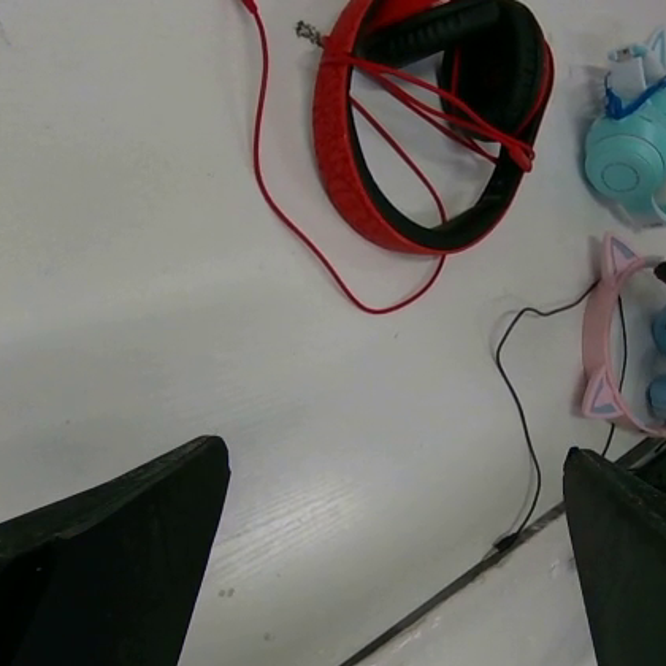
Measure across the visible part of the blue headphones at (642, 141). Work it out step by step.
True span ≈ 17.2 cm
Endpoints: (628, 214), (664, 34)
Span in pixels = √((664 − 628)² + (214 − 34)²) = 184 px
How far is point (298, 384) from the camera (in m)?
0.38
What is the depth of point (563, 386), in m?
0.56
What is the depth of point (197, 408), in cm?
33.3
